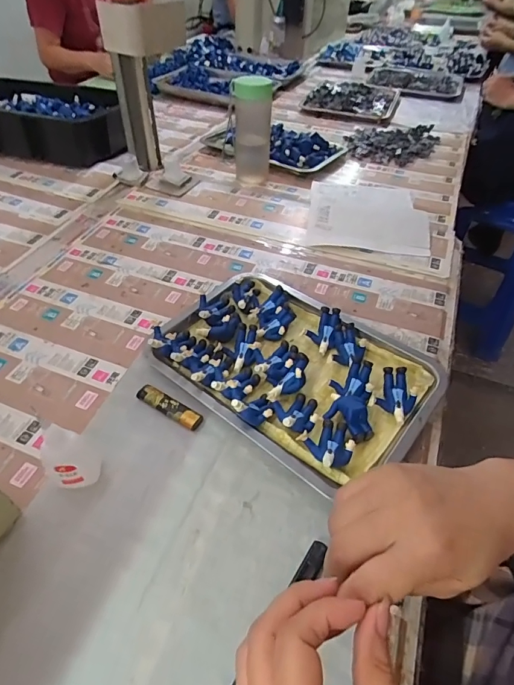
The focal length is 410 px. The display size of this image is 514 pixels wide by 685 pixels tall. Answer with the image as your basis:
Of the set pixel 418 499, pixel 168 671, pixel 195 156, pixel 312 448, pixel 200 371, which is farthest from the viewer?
pixel 195 156

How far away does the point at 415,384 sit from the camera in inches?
18.16

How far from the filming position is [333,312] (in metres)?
0.503

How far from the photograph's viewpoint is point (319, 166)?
2.760 feet

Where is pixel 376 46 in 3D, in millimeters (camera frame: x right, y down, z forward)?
(478, -1189, 1634)

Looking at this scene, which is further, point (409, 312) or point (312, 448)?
point (409, 312)

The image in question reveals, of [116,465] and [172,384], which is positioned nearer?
[116,465]

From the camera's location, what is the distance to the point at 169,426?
1.416 ft

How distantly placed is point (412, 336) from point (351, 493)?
1.053 feet

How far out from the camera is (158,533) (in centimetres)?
36.1

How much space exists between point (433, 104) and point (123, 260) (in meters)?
1.095

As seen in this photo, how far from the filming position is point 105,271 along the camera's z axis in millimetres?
616

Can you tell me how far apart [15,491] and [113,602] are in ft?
0.480

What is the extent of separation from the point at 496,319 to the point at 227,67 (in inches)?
49.01

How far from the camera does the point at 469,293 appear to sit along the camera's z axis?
1731 millimetres

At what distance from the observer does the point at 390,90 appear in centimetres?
123.2

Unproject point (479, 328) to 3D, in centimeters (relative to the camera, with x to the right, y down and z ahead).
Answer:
(78.0, -4.8, 142.9)

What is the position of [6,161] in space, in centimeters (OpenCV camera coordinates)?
(-52.0, -37.6, 84.5)

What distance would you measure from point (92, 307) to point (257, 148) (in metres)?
0.480

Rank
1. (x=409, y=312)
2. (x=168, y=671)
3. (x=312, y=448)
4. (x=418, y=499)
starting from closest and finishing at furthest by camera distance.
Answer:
(x=418, y=499) → (x=168, y=671) → (x=312, y=448) → (x=409, y=312)

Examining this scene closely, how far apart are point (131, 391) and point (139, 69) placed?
0.597 metres

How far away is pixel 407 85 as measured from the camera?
127.2 centimetres

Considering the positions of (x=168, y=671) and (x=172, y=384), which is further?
(x=172, y=384)
